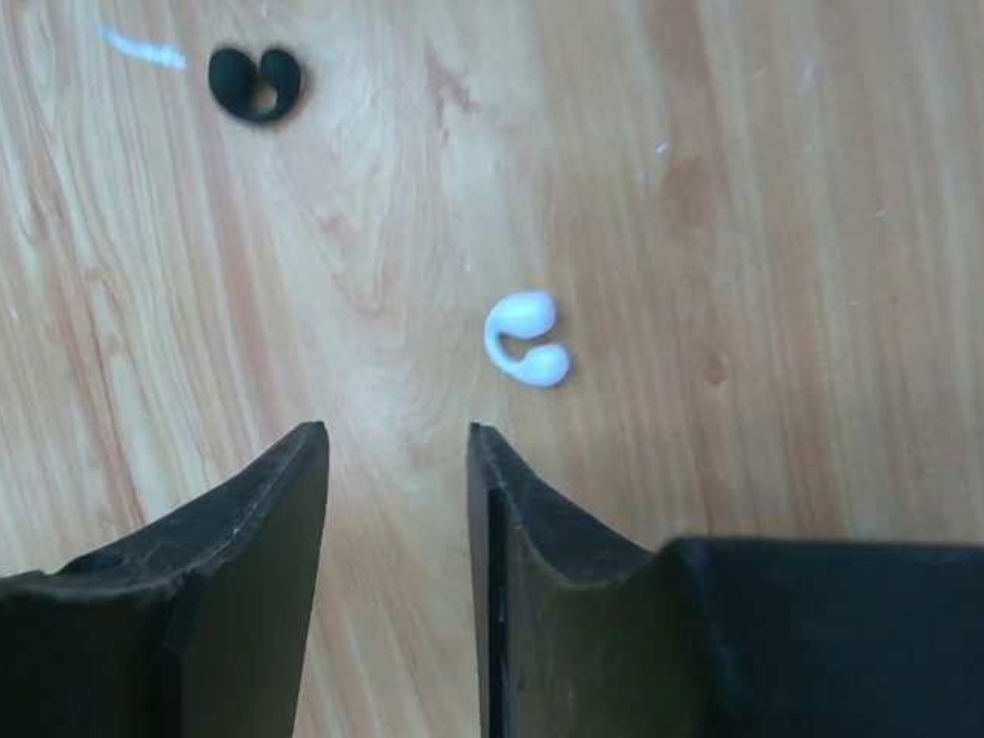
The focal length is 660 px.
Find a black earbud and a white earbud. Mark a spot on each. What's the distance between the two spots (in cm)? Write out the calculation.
Black earbud: pixel (232, 76), depth ≈ 19.1 cm
White earbud: pixel (523, 315), depth ≈ 18.7 cm
Difference in the image plane ≈ 10.9 cm
Depth difference = 19.1 - 18.7 = 0.4 cm
Straight-line distance = sqrt(difference in the image plane^2 + depth difference^2) = sqrt(10.9^2 + 0.4^2) = 10.9 cm
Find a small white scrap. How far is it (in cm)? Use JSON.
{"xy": [160, 54], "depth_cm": 20.7}
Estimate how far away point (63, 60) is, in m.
0.214
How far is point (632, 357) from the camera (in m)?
0.191
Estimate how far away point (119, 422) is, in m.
0.227
